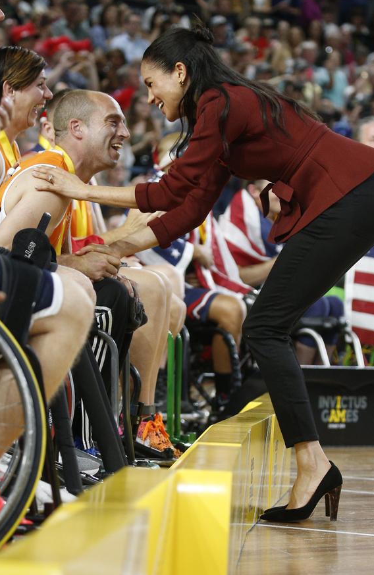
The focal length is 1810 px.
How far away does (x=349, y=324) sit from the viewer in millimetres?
11546

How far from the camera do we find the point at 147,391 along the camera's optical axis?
7045mm

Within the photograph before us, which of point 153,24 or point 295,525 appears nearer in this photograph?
point 295,525

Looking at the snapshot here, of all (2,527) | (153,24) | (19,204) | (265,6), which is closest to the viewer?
(2,527)

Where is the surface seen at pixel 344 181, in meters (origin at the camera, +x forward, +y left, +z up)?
(5.51, -0.48, 0.32)

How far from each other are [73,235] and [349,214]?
2.16 meters

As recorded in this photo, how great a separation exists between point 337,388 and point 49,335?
22.3 feet

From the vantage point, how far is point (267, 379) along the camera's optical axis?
5610mm

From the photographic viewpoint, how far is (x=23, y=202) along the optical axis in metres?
5.34

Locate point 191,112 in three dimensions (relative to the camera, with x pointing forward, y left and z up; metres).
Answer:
(5.84, -0.01, 0.56)

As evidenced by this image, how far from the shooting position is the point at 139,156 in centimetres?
1571

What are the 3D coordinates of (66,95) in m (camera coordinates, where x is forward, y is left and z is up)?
(6.89, 0.46, 0.73)

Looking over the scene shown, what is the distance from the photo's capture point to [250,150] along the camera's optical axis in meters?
5.54

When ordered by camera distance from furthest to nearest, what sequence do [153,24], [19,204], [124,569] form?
[153,24]
[19,204]
[124,569]

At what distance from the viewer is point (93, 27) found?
1985 cm

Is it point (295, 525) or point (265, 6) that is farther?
point (265, 6)

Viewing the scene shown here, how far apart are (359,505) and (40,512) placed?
2.74 metres

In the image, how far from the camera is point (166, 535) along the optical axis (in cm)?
297

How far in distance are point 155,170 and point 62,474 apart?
18.1ft

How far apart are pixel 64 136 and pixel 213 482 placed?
3.59 meters

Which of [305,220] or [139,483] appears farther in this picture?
[305,220]

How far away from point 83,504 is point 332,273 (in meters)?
3.09

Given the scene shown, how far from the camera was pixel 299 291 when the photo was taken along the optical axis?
5523mm
